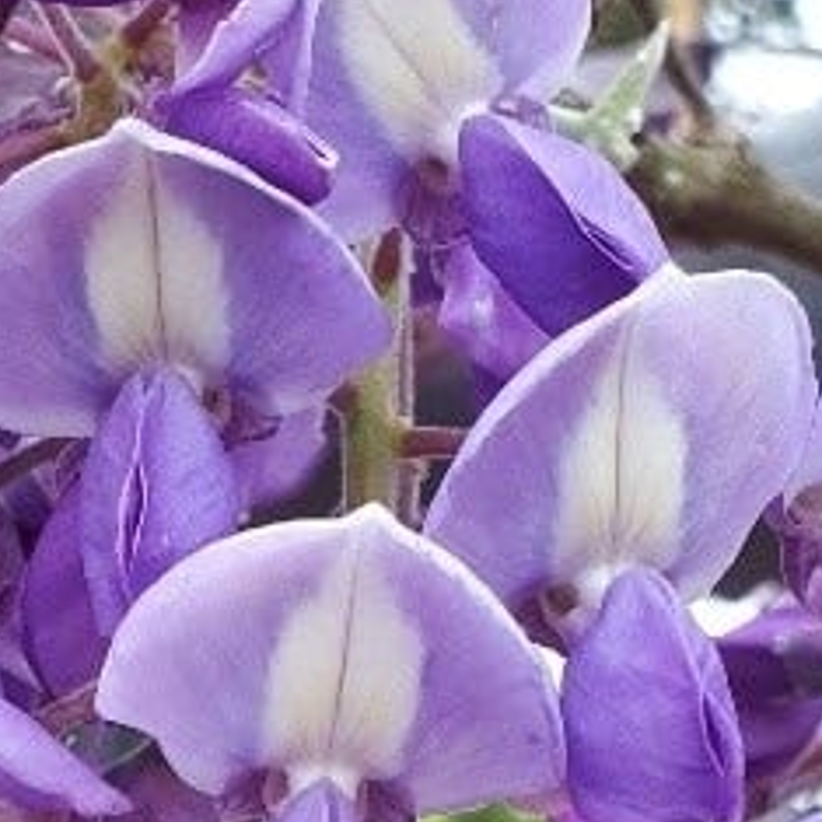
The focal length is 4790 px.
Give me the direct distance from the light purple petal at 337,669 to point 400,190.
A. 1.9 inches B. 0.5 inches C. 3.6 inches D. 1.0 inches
D
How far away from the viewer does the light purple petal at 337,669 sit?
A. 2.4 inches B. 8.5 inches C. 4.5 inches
B
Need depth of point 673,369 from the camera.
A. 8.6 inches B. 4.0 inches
A
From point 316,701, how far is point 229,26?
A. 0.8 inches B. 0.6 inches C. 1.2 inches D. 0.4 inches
C
